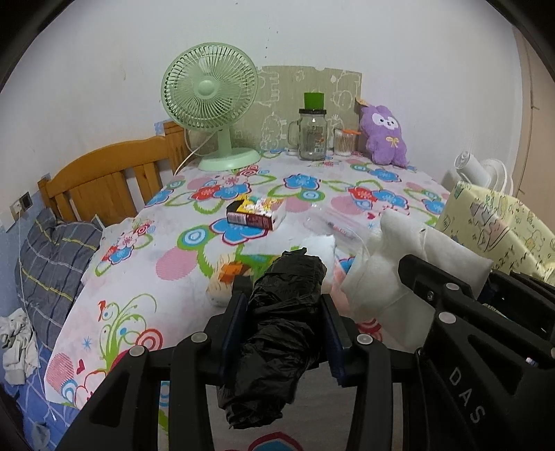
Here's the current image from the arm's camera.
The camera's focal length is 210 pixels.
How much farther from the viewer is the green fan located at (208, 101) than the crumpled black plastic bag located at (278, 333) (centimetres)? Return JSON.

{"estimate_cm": 26.9}

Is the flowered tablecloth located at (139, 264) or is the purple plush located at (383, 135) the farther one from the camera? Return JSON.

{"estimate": "purple plush"}

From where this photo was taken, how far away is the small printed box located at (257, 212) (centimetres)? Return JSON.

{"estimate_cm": 27.7}

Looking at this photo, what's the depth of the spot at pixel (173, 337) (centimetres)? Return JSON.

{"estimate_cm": 16.0}

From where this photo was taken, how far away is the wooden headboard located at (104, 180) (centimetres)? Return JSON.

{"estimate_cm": 60.3}

